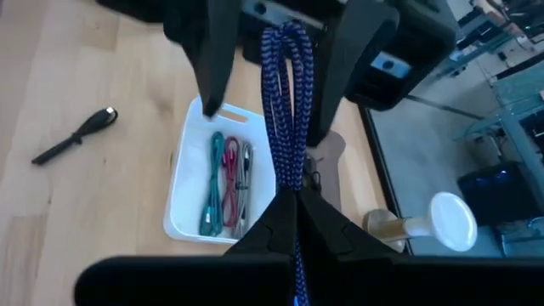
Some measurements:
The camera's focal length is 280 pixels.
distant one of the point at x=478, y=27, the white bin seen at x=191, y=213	The point at x=478, y=27.
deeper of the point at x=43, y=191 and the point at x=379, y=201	The point at x=379, y=201.
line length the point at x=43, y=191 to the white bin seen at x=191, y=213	17.6 centimeters.
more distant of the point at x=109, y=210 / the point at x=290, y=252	The point at x=109, y=210.
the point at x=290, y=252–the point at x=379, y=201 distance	62.4 centimeters.
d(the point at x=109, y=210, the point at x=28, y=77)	20.9 centimeters.
